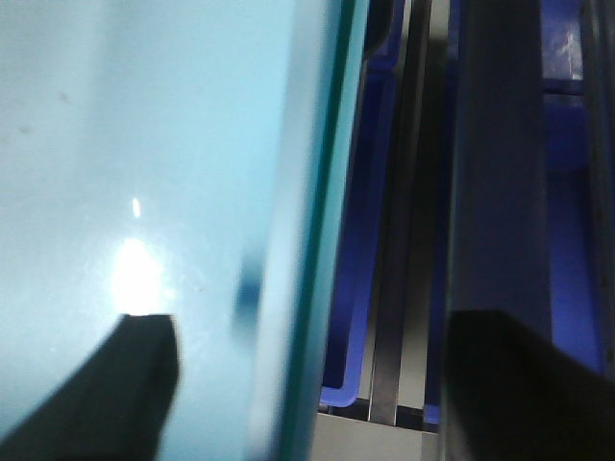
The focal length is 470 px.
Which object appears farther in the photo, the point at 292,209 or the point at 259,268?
the point at 259,268

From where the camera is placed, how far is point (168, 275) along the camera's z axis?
170 millimetres

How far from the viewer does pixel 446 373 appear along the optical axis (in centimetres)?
10.5

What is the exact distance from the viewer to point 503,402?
7.9 centimetres

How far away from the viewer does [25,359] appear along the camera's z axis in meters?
0.171

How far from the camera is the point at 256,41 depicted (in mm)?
183

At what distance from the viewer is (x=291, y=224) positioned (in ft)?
0.375

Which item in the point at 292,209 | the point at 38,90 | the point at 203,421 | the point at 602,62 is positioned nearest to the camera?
the point at 292,209

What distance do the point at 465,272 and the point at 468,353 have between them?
116mm

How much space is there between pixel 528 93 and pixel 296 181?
167 millimetres

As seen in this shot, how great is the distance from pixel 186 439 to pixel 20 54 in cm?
16.4

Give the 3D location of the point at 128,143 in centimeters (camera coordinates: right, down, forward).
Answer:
(-6.8, -2.7, 18.1)

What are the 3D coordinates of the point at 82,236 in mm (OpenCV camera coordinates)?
(-83, 8, 176)

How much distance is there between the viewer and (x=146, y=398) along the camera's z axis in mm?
83

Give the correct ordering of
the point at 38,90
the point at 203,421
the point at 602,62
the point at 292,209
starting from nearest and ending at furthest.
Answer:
the point at 292,209 < the point at 203,421 < the point at 38,90 < the point at 602,62

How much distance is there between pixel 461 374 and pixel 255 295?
0.086 m

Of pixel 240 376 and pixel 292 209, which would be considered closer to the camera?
pixel 292 209

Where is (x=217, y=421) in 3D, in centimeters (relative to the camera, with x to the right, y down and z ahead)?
(-3.0, 7.0, 16.1)

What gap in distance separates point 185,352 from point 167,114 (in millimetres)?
88

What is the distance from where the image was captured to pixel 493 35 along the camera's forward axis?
24.3 centimetres

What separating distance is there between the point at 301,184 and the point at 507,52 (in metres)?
0.176

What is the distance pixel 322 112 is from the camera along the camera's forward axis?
0.121 meters

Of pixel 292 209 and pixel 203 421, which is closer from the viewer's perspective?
pixel 292 209
